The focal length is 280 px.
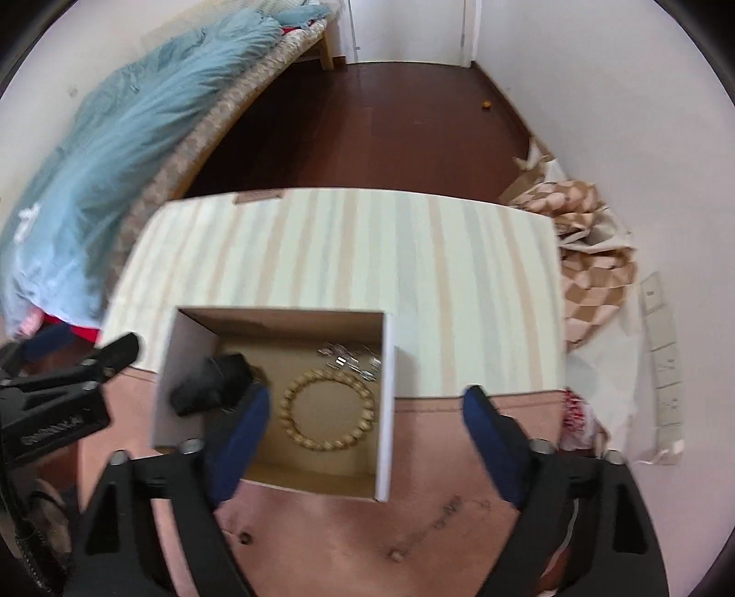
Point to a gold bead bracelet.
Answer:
[329, 411]

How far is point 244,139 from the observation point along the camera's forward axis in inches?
45.35

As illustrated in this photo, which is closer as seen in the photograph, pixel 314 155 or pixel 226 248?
pixel 226 248

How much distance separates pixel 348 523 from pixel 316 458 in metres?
0.066

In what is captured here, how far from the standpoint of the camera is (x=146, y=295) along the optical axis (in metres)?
0.294

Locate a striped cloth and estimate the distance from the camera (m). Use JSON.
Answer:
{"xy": [368, 248], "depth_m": 0.288}

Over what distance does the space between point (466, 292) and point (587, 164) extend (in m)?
0.847

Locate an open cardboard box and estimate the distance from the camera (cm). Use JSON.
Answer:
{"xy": [388, 368], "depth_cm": 16.8}

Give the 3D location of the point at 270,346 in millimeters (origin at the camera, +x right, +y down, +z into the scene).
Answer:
(-88, 31, 253)

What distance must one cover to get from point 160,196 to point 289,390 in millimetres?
502

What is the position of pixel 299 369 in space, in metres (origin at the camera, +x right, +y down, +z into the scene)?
(-0.059, 0.050, 0.243)

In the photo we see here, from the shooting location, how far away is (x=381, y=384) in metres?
0.232

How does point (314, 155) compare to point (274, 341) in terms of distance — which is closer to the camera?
point (274, 341)

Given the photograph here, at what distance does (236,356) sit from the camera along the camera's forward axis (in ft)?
0.702

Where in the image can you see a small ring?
[247, 537]

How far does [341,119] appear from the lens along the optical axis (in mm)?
1143

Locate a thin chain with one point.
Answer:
[437,519]

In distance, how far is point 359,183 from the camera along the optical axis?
94.3 cm

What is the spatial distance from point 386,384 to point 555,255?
0.264 metres

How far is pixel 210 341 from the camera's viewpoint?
24.7cm

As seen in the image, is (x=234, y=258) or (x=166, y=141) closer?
(x=234, y=258)

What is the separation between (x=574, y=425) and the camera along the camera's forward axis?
433mm
